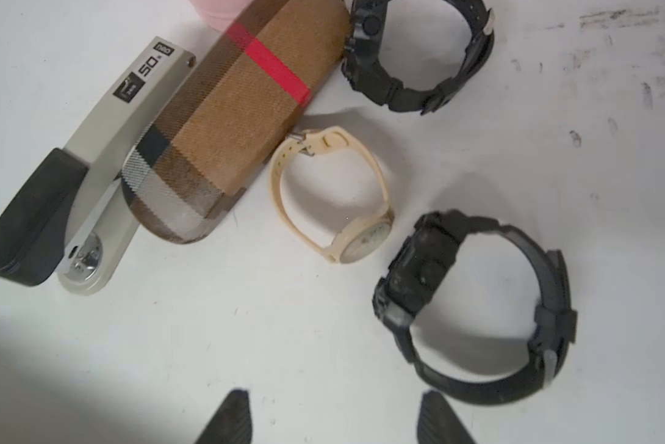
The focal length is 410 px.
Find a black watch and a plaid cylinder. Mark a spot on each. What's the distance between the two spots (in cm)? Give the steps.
Black watch: at (427, 255), depth: about 16.5 cm
Plaid cylinder: at (232, 113), depth: about 21.5 cm
Offset in the image plane: about 10.9 cm
Depth offset = 21.5 - 16.5 = 5.0 cm
Total distance = sqrt(offset in the image plane^2 + depth offset^2) = sqrt(10.9^2 + 5.0^2) = 12.0 cm
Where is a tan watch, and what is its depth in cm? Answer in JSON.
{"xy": [366, 232], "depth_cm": 19.2}
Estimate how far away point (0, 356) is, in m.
0.26
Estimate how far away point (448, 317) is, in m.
0.20
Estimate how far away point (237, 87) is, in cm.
21.6
